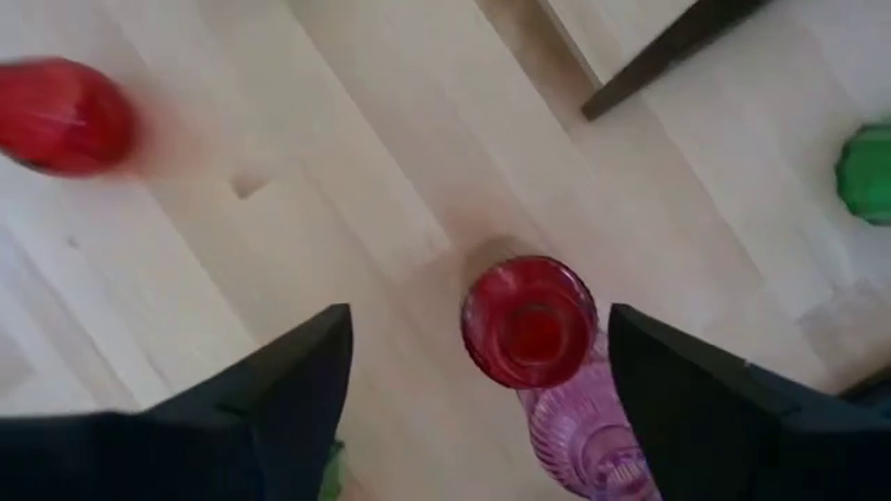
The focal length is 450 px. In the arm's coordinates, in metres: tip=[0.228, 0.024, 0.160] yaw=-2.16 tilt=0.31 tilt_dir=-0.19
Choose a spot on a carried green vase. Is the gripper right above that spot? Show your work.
Carried green vase: pixel (865, 164)
Going straight down, the gripper lands at: (494, 298)
Error right in the picture ≈ 0.200 m
Error up in the picture ≈ 0.057 m
Picture right, in the arm's axes = (cos(yaw), sin(yaw)) = (cos(-2.16), sin(-2.16)) = (-0.556, -0.831)
Picture up, in the arm's axes = (-sin(yaw), cos(yaw)) = (0.831, -0.556)
Move = error right · picture right + error up · picture up = 0.200 · (-0.556, -0.831) + 0.057 · (0.831, -0.556) = (-0.064, -0.198) m
Target = tip + move = (0.228, 0.024) + (-0.064, -0.198) = (0.164, -0.174) m
Distance to move = √((-0.064)² + (-0.198)²) = 0.208 m
Lined up (within 0.02 m)? 0.208 ≥ 0.02, so no
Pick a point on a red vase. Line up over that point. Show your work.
Red vase: pixel (66, 110)
Going straight down, the gripper lands at: (494, 298)
Error right in the picture ≈ -0.233 m
Error up in the picture ≈ 0.086 m
Picture right, in the arm's axes = (cos(yaw), sin(yaw)) = (cos(-2.16), sin(-2.16)) = (-0.556, -0.831)
Picture up, in the arm's axes = (-sin(yaw), cos(yaw)) = (0.831, -0.556)
Move = error right · picture right + error up · picture up = -0.233 · (-0.556, -0.831) + 0.086 · (0.831, -0.556) = (0.201, 0.146) m
Target = tip + move = (0.228, 0.024) + (0.201, 0.146) = (0.429, 0.170) m
Distance to move = √(0.201² + 0.146²) = 0.248 m
Already lined up (within 0.02 m)? 0.248 ≥ 0.02, so no
